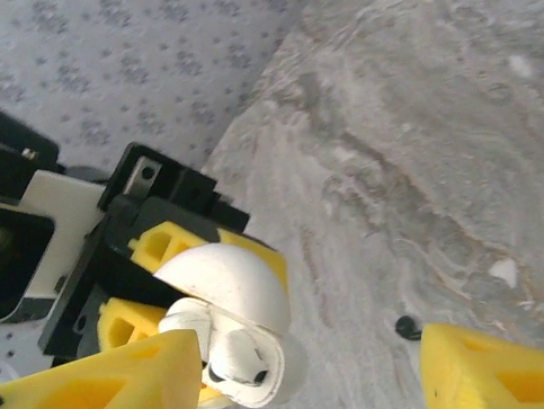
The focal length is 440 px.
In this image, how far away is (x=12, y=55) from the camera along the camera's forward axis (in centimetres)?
62.4

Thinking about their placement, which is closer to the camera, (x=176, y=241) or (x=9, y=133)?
(x=176, y=241)

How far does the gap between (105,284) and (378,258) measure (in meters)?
0.260

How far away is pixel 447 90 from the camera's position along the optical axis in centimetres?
40.2

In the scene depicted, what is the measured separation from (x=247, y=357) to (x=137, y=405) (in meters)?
0.061

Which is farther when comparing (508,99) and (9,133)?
(508,99)

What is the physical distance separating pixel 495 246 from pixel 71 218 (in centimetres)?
27.6

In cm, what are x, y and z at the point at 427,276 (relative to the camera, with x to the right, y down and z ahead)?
(12.4, 5.7, 34.5)

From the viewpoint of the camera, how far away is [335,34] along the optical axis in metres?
0.600

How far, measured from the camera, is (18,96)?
2.119 feet

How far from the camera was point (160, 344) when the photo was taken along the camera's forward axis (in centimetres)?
8.6

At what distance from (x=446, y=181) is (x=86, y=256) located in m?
0.289

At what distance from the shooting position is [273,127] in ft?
2.042

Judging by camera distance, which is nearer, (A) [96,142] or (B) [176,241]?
(B) [176,241]

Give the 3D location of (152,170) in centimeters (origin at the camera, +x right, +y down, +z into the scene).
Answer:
(-5.4, -1.6, 20.3)

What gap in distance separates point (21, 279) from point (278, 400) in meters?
0.102

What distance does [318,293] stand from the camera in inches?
16.90

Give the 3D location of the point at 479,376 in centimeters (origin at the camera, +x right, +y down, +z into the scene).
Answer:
(3.2, 2.7, 6.7)

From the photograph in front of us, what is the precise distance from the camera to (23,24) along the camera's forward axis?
613 mm

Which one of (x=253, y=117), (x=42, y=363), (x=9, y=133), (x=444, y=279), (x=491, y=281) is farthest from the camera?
(x=253, y=117)

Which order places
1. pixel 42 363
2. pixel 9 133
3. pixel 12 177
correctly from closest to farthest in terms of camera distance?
1. pixel 12 177
2. pixel 9 133
3. pixel 42 363

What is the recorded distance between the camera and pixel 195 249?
138 mm

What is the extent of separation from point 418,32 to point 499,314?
32.1 centimetres
